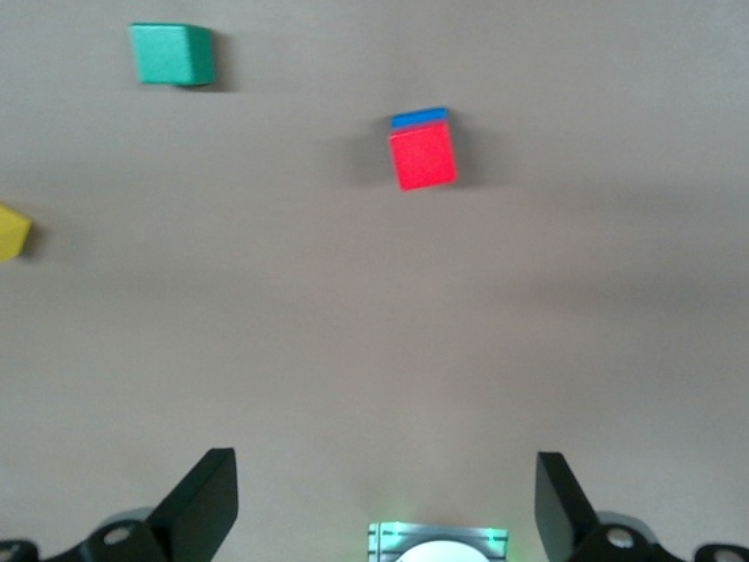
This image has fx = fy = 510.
How far back from the lens is the blue cube at pixel column 418, row 119 (mm)?

Approx. 454 mm.

How wide do my fingers need to spread to hold the red block at pixel column 422, row 157 (mm)?

Approx. 49 mm.

How much distance separates the camera from the red block at pixel column 422, row 157 (mm)?

Approx. 428 mm.

